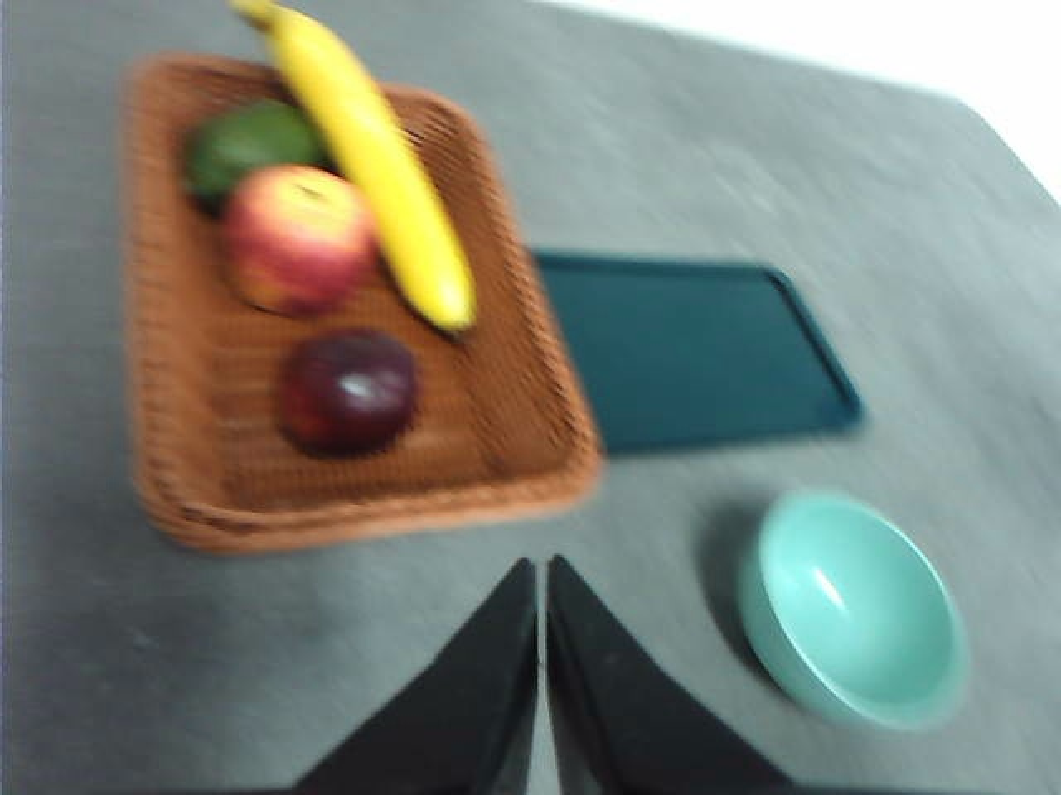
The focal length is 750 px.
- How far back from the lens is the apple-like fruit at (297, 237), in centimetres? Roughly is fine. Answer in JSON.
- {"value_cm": 35}
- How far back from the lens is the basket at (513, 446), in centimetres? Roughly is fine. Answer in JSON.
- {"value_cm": 39}
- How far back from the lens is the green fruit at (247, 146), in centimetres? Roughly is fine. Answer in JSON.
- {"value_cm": 39}
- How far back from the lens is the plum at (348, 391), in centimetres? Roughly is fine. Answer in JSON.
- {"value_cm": 32}
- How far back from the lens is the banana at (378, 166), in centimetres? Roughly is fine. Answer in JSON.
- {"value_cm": 41}
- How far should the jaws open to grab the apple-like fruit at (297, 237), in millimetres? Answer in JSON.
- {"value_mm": 70}
